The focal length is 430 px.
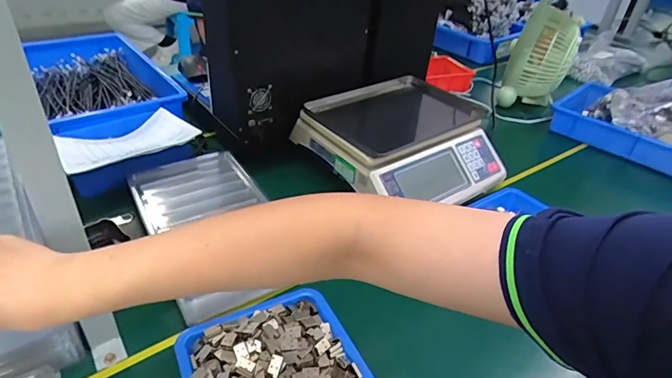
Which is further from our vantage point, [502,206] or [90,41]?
[90,41]

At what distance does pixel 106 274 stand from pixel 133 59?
85.8 cm

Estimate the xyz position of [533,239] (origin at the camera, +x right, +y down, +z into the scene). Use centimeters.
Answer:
(11.8, 3.0, 25.8)

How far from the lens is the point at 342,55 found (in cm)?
82.8

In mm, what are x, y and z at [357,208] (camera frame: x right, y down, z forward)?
(16, 15, 317)

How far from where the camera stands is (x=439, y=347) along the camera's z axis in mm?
500

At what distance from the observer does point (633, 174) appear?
85.2cm

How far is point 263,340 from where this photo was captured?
460mm

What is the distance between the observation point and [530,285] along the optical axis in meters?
0.25

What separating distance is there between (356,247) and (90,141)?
61.7cm

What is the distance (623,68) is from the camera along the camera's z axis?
1.25 m

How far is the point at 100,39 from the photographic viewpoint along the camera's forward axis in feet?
3.51

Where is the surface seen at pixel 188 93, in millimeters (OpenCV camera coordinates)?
(-303, -197, 888)

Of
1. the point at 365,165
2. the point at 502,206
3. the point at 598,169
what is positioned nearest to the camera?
the point at 365,165

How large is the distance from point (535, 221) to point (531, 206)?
1.642ft

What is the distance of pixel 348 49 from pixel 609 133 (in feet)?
1.80

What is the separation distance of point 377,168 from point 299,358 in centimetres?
31.2

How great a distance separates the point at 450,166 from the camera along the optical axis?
715 mm

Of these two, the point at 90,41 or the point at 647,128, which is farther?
the point at 90,41

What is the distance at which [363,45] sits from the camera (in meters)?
0.83

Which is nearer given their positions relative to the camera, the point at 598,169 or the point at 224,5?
the point at 224,5

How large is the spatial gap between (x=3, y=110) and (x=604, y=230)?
40.3 centimetres

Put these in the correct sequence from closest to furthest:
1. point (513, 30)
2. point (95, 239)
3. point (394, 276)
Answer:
point (394, 276), point (95, 239), point (513, 30)
